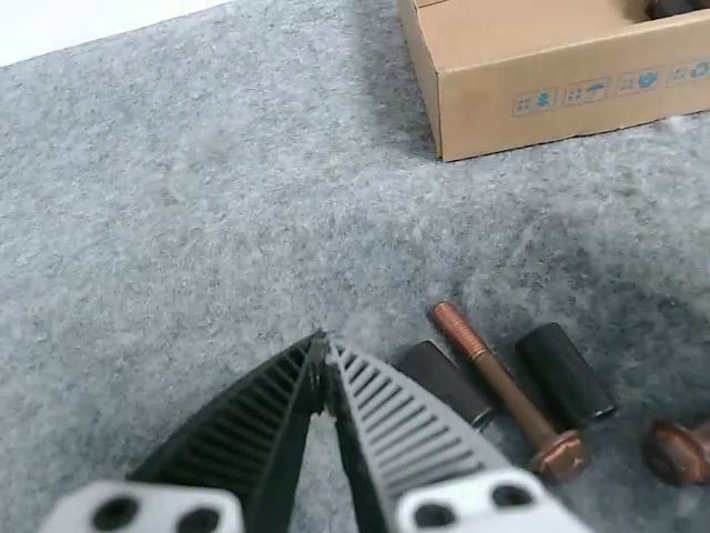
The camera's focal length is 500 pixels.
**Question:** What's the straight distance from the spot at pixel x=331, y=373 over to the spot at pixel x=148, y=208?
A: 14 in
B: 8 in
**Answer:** B

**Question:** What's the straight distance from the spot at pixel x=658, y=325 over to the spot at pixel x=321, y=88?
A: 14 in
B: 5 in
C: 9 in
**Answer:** C

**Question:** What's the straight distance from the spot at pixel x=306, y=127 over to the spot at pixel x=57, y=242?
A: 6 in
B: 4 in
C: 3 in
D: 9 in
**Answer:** A

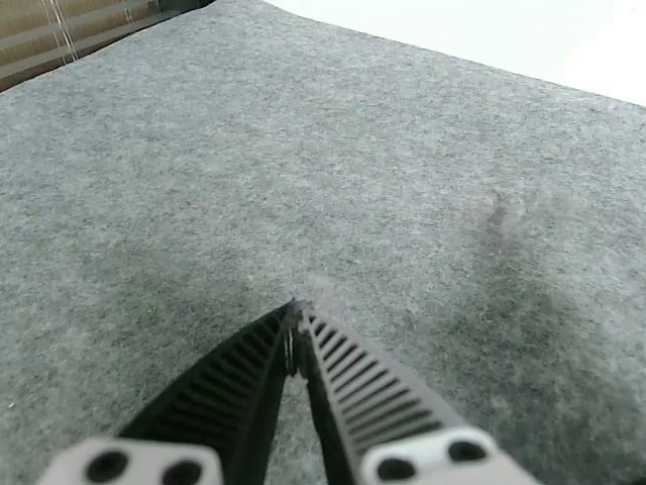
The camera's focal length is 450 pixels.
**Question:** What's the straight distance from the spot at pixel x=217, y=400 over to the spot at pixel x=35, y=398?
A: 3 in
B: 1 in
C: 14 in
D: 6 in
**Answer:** D

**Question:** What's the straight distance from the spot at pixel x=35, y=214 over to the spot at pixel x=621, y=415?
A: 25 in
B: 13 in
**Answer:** B

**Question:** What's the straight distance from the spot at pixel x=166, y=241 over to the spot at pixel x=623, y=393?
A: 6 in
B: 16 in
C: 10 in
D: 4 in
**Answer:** C

